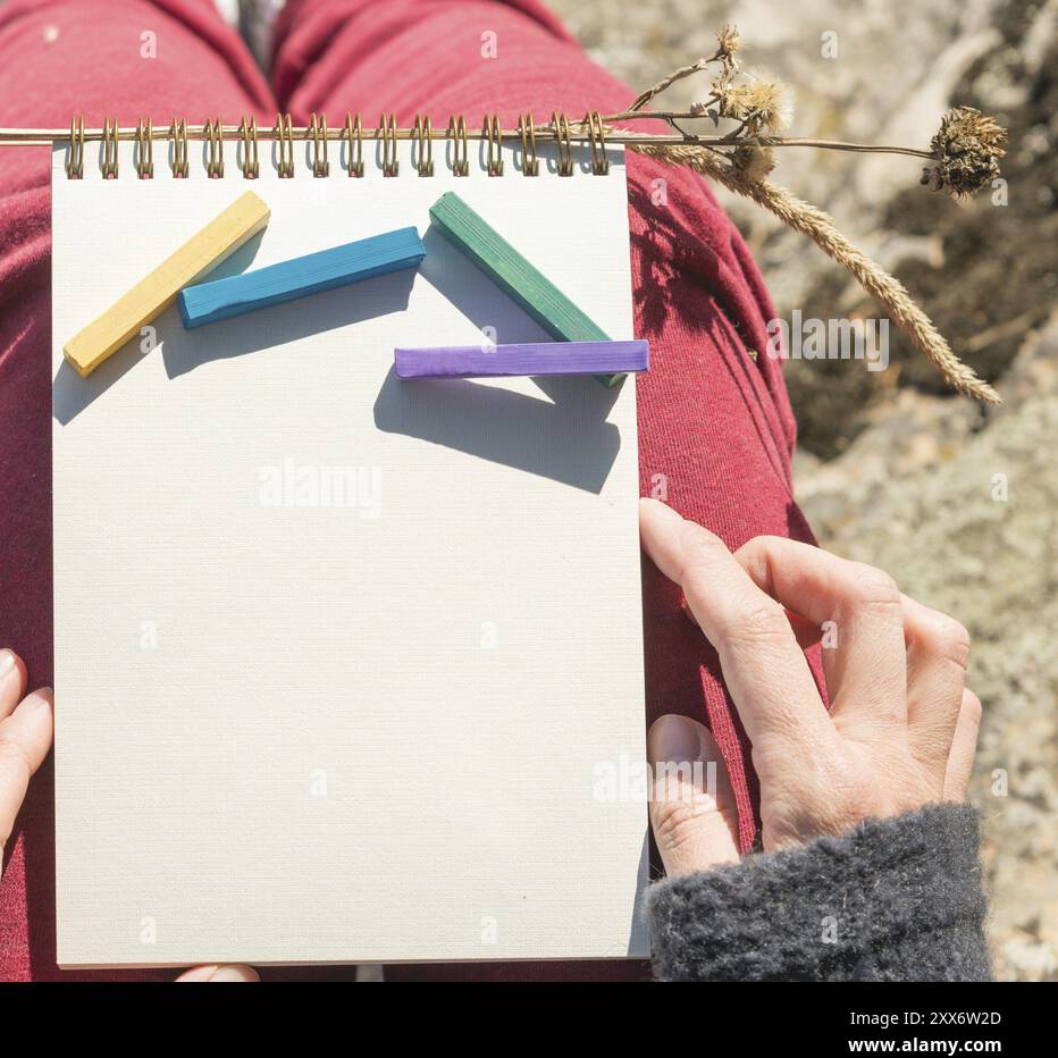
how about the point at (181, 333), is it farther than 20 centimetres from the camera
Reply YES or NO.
YES.

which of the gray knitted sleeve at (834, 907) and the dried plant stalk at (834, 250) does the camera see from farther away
The dried plant stalk is more distant.

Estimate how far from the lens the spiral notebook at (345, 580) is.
40.1 centimetres from the camera.

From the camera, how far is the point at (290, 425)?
40.2 centimetres or so.

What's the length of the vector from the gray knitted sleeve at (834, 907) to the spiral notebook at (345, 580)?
About 14.3 centimetres, straight-line.

